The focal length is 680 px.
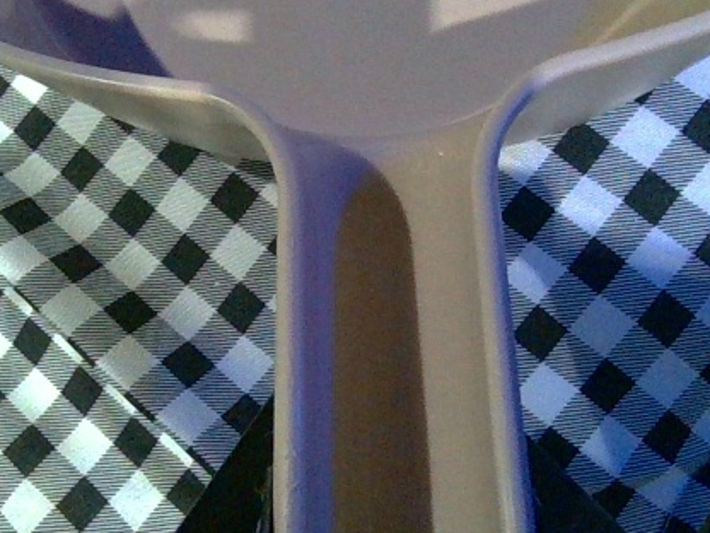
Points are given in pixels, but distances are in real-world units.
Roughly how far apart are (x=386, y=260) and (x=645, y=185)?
0.307 ft

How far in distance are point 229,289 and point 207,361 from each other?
0.75 inches

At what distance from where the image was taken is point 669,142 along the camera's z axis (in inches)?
6.49

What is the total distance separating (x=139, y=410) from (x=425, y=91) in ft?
0.327

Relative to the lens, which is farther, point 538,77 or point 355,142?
point 355,142

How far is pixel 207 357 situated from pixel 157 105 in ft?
0.281

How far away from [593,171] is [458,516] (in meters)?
0.110

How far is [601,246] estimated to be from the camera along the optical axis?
16.4 centimetres

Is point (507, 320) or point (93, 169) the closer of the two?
point (507, 320)

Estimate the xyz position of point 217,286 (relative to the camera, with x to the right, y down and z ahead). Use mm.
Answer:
(-35, 5, 174)

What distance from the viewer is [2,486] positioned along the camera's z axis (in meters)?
0.173

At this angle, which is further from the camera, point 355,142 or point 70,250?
point 70,250

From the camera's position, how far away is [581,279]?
0.164 meters

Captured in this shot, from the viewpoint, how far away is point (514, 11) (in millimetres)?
158

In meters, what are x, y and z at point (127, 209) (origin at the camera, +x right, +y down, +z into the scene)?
(-0.061, -0.015, 0.180)

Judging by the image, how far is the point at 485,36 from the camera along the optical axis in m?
0.157

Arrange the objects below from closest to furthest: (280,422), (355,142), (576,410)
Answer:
(280,422), (355,142), (576,410)

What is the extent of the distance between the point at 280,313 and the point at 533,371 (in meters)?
0.097

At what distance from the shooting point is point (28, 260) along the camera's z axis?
0.559 feet

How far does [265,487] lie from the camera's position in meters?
0.078

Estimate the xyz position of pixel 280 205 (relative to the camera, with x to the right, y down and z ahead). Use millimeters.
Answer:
(-10, -8, 87)

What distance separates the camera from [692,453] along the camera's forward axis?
0.545ft

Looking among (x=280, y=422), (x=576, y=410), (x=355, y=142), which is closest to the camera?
(x=280, y=422)
